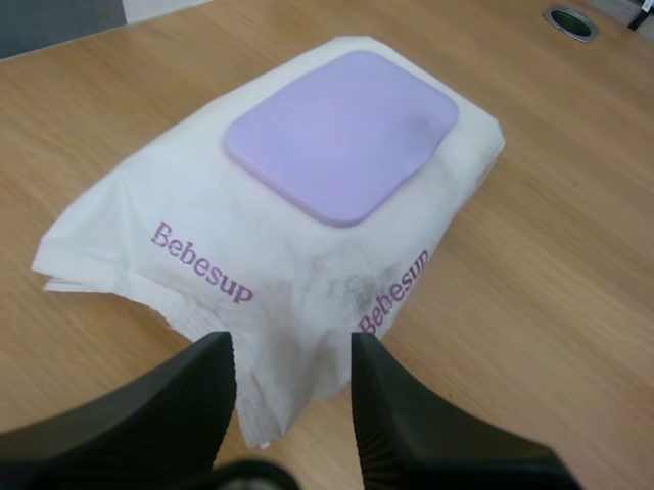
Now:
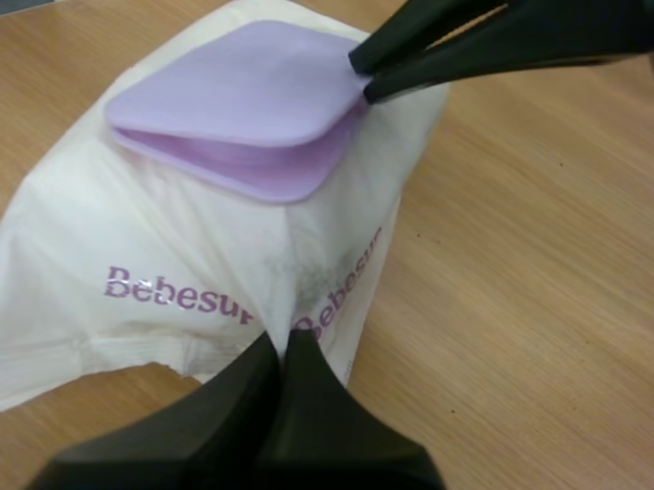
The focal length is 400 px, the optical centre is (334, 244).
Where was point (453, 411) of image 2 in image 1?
[450, 395]
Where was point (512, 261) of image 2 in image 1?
[517, 269]
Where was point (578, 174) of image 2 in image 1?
[590, 192]
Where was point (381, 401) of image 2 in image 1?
hidden
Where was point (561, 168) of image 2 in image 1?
[574, 186]
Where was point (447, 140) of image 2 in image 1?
hidden
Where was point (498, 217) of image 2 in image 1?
[507, 229]
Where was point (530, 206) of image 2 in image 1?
[540, 220]
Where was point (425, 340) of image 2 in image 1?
[430, 332]
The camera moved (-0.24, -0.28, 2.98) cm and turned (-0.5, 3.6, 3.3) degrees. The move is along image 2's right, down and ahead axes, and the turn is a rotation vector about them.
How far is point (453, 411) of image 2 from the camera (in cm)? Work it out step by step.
Match in image 1: (450, 395)
Lens distortion: small
With the camera's turn undone = (450, 395) rotated by (0.5, -3.6, -3.3) degrees = (431, 382)
Shift in y = 382 - 411 = -29 px
Pixels from centre = 382 - 244 = 138 px
Depth = (focal length × move down - pixels from centre × move ahead) / shift = (400 × (-0.28) - 138 × 2.98) / (-29) = (-112 - 411.24) / (-29) = -523.24 / (-29) = 18.0 cm
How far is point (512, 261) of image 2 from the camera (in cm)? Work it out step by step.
Match in image 1: (517, 269)
Lens distortion: small
With the camera's turn undone = (517, 269) rotated by (0.5, -3.6, -3.3) degrees = (488, 255)
Shift in x = 488 - 512 = -24 px
Pixels from centre = 488 - 334 = 154 px
Depth = (focal length × move right - pixels from centre × move ahead) / shift = (400 × (-0.24) - 154 × 2.98) / (-24) = (-96 - 458.92) / (-24) = -554.92 / (-24) = 23.1 cm
